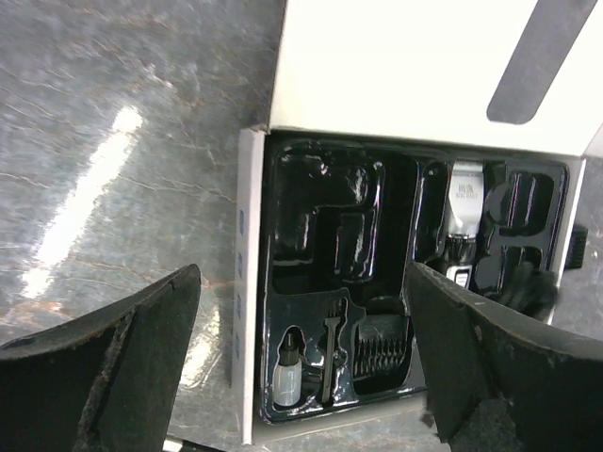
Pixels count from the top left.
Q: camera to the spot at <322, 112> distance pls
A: approximately 21.1 centimetres
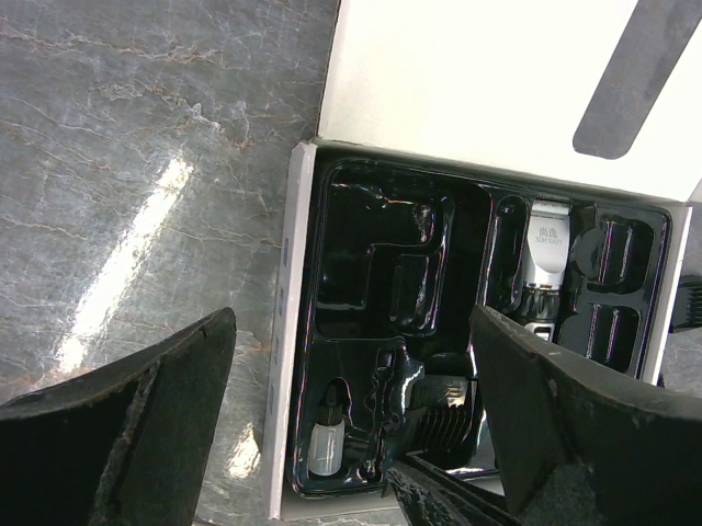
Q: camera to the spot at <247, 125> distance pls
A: approximately 25.6 centimetres
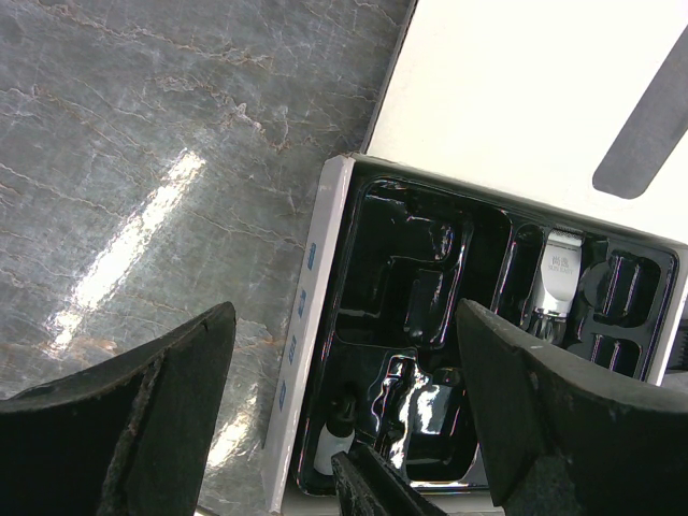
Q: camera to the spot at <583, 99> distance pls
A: approximately 22.1 centimetres
